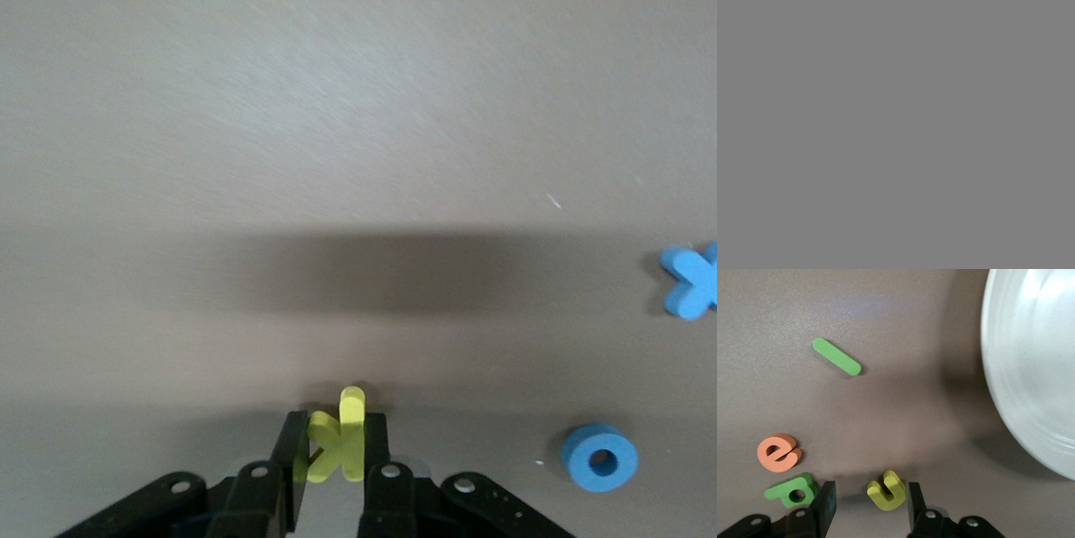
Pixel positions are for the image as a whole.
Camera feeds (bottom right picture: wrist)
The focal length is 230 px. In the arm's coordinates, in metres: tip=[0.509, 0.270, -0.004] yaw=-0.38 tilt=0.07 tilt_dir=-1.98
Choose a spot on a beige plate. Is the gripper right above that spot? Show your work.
Beige plate: pixel (1033, 382)
Spot straight below the gripper: (873, 494)
Offset right in the picture ≈ 0.104 m
Offset up in the picture ≈ 0.079 m
Picture right, in the arm's axes = (cos(yaw), sin(yaw)) = (cos(-0.38), sin(-0.38)) = (0.929, -0.371)
Picture up, in the arm's axes = (-sin(yaw), cos(yaw)) = (0.371, 0.929)
Move = offset right · picture right + offset up · picture up = 0.104 · (0.929, -0.371) + 0.079 · (0.371, 0.929) = (0.126, 0.035) m
New position = tip + move = (0.509, 0.270) + (0.126, 0.035) = (0.635, 0.305) m
Distance to move = √(0.126² + 0.035²) = 0.131 m
Lined up (within 0.02 m)? 0.131 ≥ 0.02, so no
